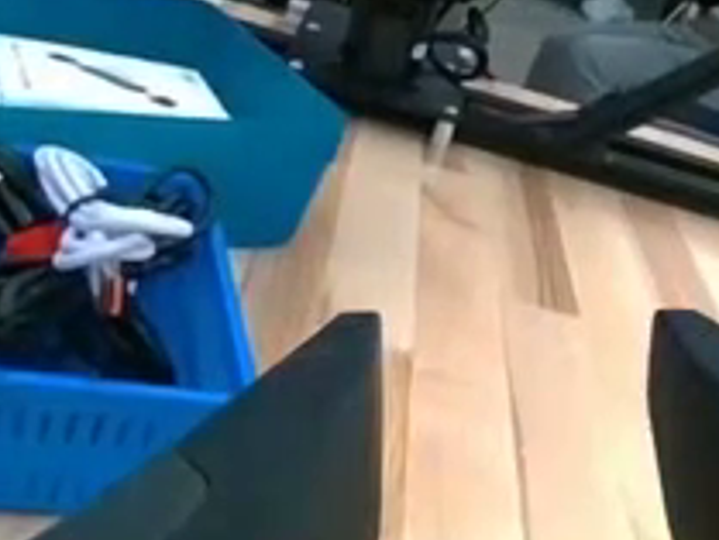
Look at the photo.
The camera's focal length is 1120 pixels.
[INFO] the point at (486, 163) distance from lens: 0.75 metres
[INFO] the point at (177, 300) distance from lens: 0.42 metres
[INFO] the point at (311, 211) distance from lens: 0.60 metres
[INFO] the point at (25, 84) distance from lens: 0.55 metres
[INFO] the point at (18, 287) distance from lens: 0.31 metres
